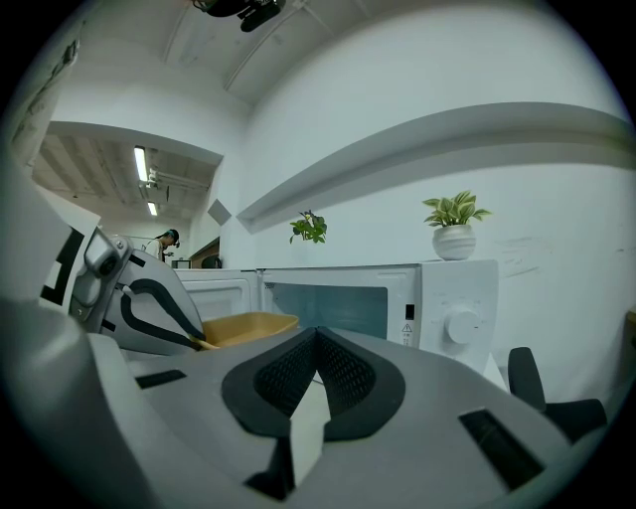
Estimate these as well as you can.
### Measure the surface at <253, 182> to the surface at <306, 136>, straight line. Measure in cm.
56.6 cm

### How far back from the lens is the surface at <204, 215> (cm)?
272.1 cm

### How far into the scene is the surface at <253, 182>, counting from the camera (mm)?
1041 mm

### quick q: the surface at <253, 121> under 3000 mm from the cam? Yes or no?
Yes

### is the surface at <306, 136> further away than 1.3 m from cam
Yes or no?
No

